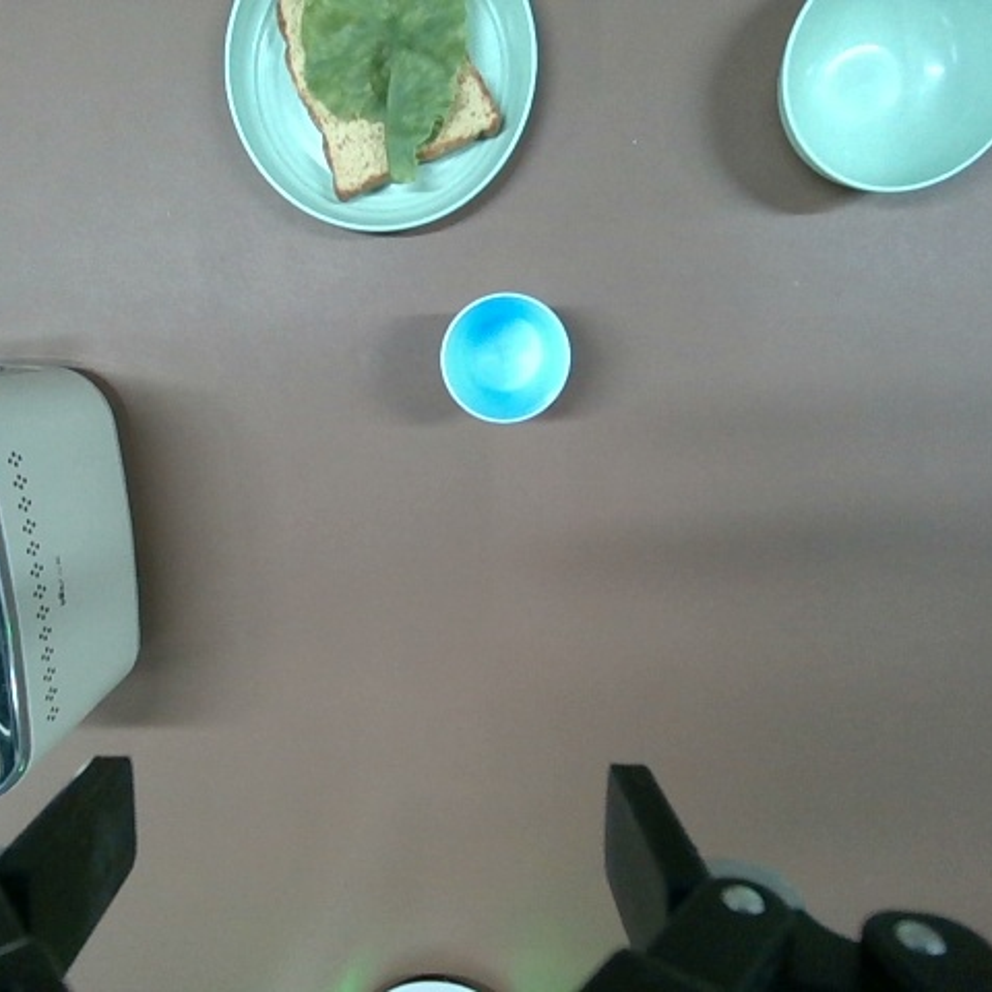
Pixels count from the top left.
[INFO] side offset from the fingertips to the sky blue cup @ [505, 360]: Right: 0.07 meters
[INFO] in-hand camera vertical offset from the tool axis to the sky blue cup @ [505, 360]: Up: 0.13 meters
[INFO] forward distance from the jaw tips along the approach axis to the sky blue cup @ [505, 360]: 0.40 meters
